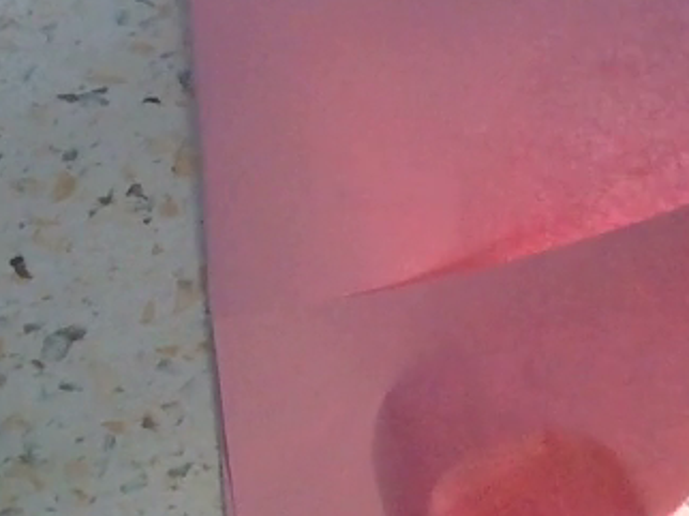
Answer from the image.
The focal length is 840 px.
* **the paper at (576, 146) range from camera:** 4.7 inches
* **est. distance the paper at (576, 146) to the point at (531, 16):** 0.9 inches
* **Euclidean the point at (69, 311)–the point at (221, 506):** 1.3 inches
